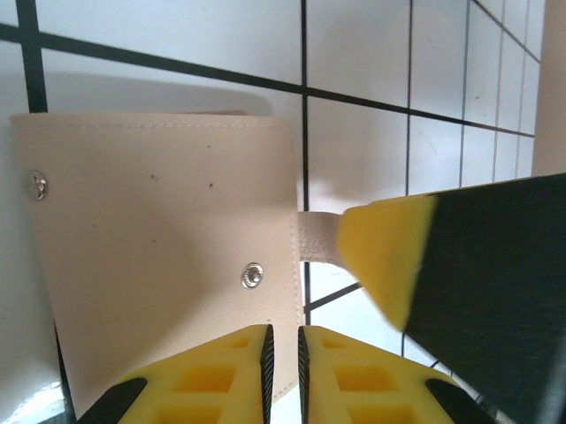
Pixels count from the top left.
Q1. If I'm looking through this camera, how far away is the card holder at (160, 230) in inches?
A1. 4.0 inches.

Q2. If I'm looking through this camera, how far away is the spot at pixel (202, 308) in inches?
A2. 4.4 inches.

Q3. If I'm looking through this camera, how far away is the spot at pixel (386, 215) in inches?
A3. 3.7 inches.

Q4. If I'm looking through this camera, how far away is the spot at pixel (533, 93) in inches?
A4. 18.4 inches.

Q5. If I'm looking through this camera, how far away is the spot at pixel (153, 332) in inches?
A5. 4.0 inches.

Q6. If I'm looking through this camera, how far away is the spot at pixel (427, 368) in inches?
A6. 2.6 inches.

